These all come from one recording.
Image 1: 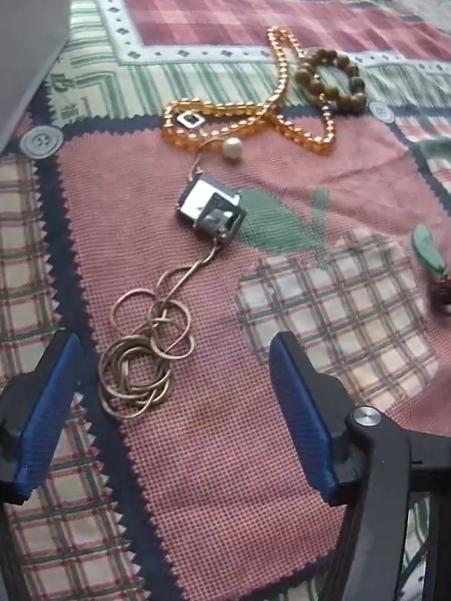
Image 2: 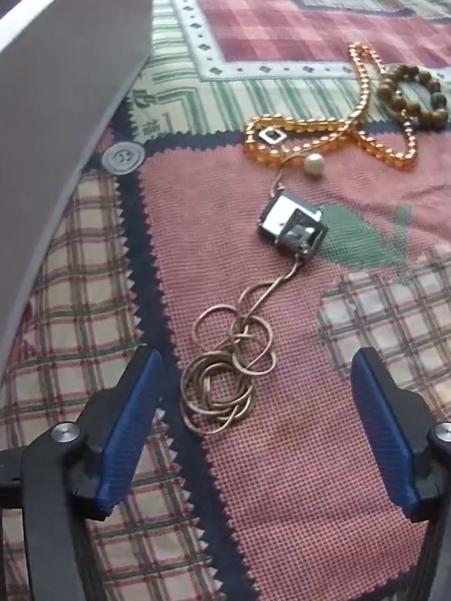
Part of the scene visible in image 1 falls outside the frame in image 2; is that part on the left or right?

Right

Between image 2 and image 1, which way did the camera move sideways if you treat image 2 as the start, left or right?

Right

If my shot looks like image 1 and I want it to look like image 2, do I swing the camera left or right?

Left

